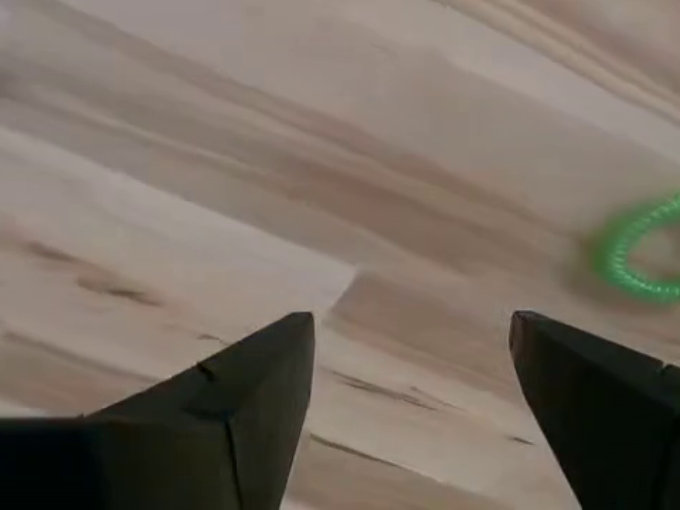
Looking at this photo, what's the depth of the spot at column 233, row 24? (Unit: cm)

15 centimeters.

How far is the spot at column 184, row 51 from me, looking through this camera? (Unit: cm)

16 centimeters.

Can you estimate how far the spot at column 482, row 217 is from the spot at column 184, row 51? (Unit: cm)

11 centimeters.

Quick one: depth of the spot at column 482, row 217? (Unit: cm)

16 centimeters.

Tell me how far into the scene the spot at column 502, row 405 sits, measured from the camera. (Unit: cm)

18 centimeters.

